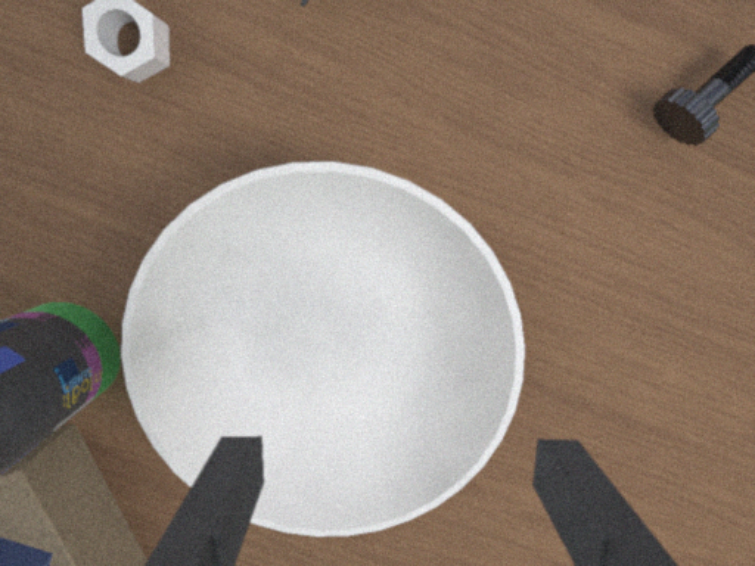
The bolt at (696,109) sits 17 centimetres from the gripper's fingertips.
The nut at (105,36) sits 19 centimetres from the gripper's fingertips.
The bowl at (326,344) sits 9 centimetres from the gripper's fingertips.
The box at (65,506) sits 17 centimetres from the gripper's fingertips.
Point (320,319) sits 9 centimetres from the gripper's fingertips.
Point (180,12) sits 19 centimetres from the gripper's fingertips.
